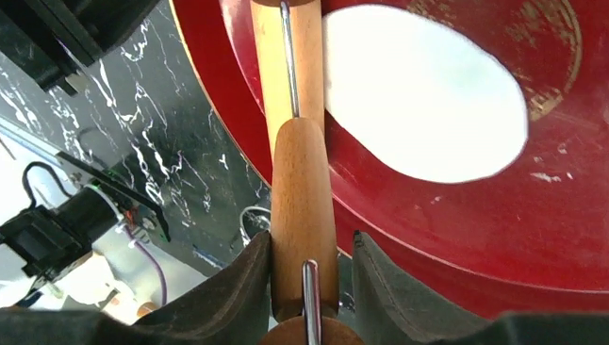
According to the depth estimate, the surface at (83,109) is 43.0 centimetres from the camera.
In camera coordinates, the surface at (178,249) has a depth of 54.3 centimetres.
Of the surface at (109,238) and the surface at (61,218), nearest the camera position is the surface at (61,218).
